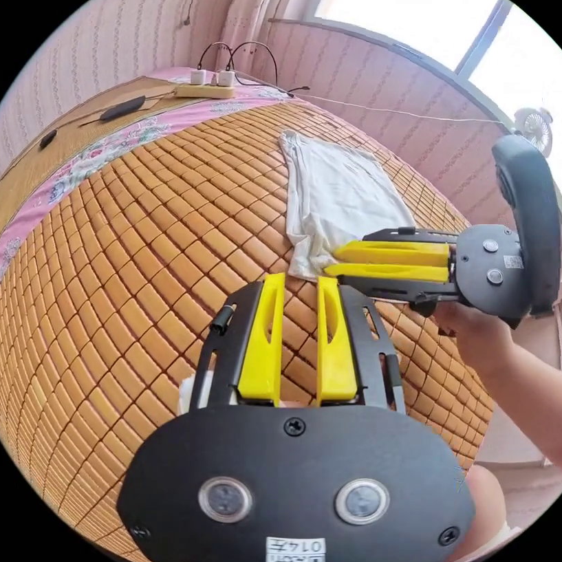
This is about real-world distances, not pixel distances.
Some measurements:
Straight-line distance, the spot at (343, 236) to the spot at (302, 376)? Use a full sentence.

The real-world distance between the spot at (343, 236) and the spot at (302, 376) is approximately 7.6 inches.

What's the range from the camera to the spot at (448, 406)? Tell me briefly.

The depth of the spot at (448, 406) is 7.5 inches.

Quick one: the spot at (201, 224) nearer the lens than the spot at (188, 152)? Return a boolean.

True

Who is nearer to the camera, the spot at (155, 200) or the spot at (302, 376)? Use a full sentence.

For the spot at (155, 200) versus the spot at (302, 376), closer to the camera is the spot at (302, 376).

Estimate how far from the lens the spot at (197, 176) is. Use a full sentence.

The estimated depth of the spot at (197, 176) from the camera is 10.9 inches.

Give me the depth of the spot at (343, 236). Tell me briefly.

The depth of the spot at (343, 236) is 10.3 inches.

